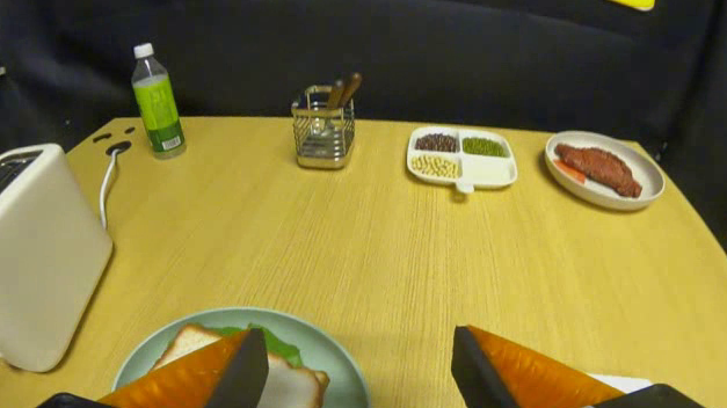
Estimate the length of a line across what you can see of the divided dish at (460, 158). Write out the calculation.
Physical size ≈ 15.7 cm
Opposite edges: (406, 158), (515, 162)
Size in pixels = √((515 - 406)² + (162 - 158)²) = 109 px
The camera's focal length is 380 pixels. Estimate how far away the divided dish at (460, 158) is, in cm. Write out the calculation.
Distance = focal length · physical size / size in pixels = 380 · 15.7 / 109 = 54.7 cm
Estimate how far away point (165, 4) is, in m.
0.593
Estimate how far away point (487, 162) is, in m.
0.512
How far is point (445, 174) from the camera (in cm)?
49.6
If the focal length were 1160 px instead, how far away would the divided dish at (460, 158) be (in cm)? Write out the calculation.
Distance = focal length · physical size / size in pixels = 1160 · 15.7 / 109 = 167.1 cm
